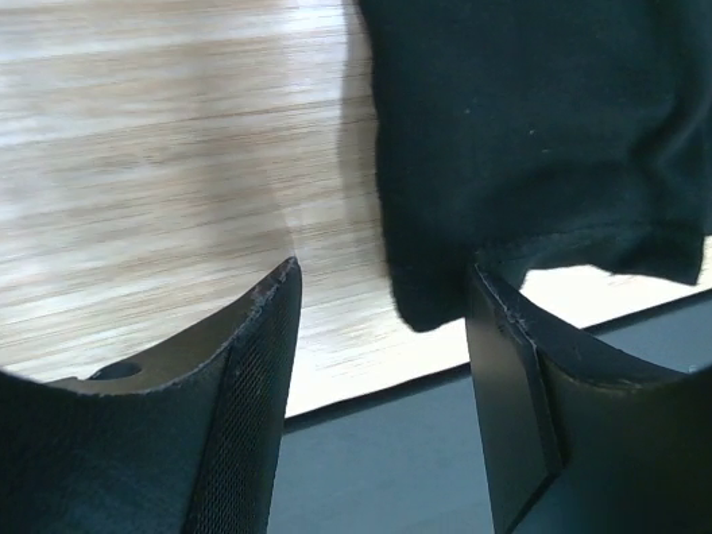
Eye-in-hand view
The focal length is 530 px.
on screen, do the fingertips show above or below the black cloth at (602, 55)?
Below
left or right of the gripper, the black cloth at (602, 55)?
Right
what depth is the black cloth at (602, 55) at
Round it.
Around 16 centimeters
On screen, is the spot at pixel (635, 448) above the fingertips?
No
